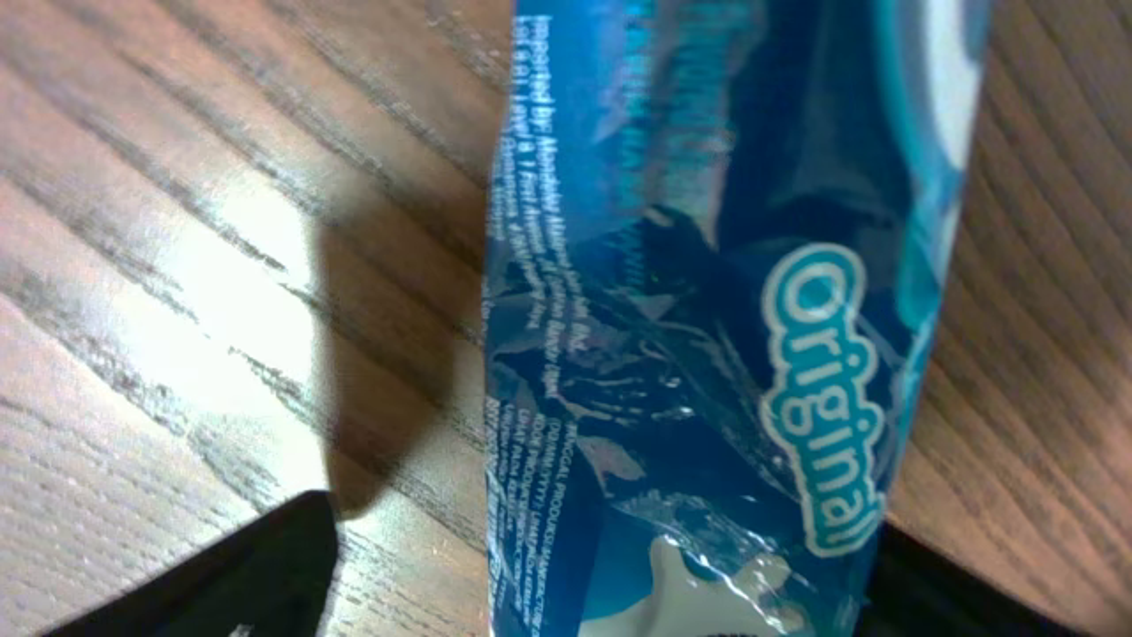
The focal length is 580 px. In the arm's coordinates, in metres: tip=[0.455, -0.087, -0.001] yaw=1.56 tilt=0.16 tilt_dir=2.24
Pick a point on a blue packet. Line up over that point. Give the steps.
Blue packet: at (736, 138)
Spot straight below the gripper: (559, 491)
Gap right in the image ≈ 0.010 m
Gap up in the image ≈ 0.062 m
Image right, in the arm's axes = (cos(yaw), sin(yaw)) = (cos(1.56), sin(1.56)) = (0.011, 1.000)
Image up, in the arm's axes = (-sin(yaw), cos(yaw)) = (-1.000, 0.011)
Move = gap right × image right + gap up × image up = 0.010 × (0.011, 1.000) + 0.062 × (-1.000, 0.011) = (-0.062, 0.011) m
New position = tip + move = (0.455, -0.087) + (-0.062, 0.011) = (0.393, -0.076) m
Distance to move = √((-0.062)² + 0.011²) = 0.063 m
Lined up before moving (within 0.02 m)? 0.063 ≥ 0.02, so no
